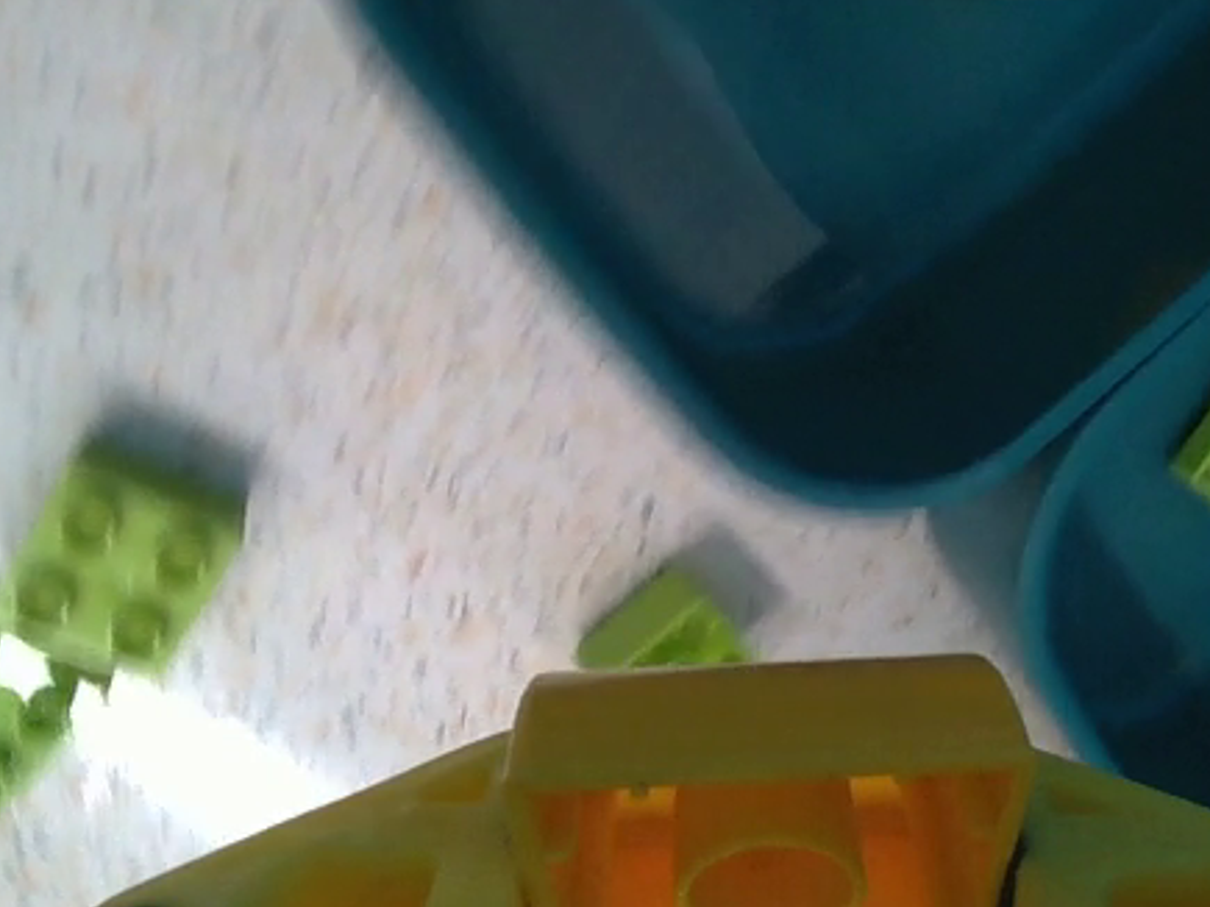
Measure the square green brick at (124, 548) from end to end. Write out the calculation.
True size ~ 3.7 cm
Endpoints: (64, 661), (164, 475)
Size in the image = sqrt((164 - 64)**2 + (661 - 475)**2) = 211 px
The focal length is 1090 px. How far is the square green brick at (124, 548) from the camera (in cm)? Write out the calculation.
Distance from the camera = focal length * true size / size in the image = 1090 * 3.7 / 211 = 19.1 cm
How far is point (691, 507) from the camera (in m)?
0.252
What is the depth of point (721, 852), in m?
0.067
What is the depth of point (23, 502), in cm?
19.9
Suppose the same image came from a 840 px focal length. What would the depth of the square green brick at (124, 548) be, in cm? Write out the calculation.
Distance from the camera = focal length * true size / size in the image = 840 * 3.7 / 211 = 14.7 cm
